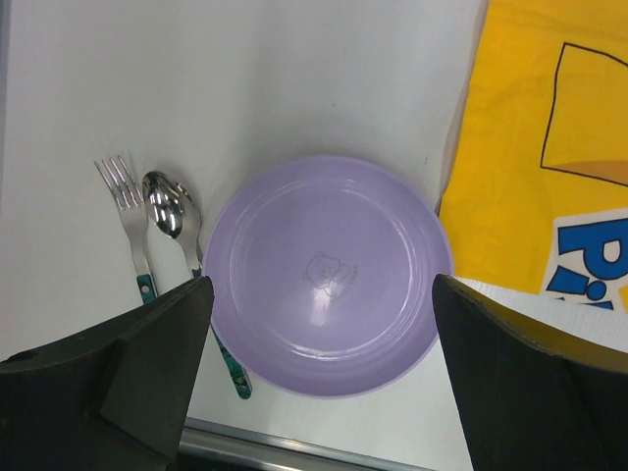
Is the handle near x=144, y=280 inside a full-height crop that spans from the image's left edge to the gripper?
[A] no
[B] yes
=> [B]
If I pad the canvas so the handle ends up centred, which side needs no padding, left or right?
[A] right
[B] left
=> [A]
